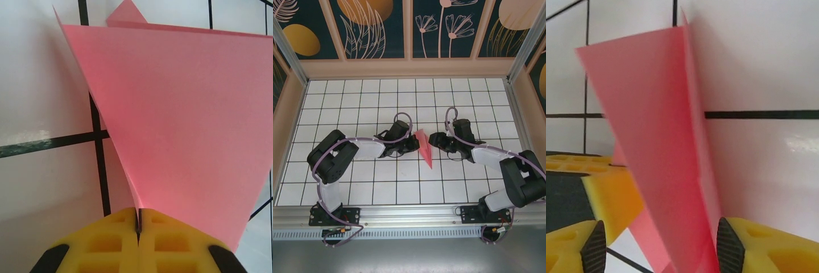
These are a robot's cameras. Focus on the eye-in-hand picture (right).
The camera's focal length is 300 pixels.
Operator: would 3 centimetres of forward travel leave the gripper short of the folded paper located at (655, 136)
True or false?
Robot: True
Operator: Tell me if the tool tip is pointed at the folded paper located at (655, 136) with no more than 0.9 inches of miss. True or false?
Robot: True
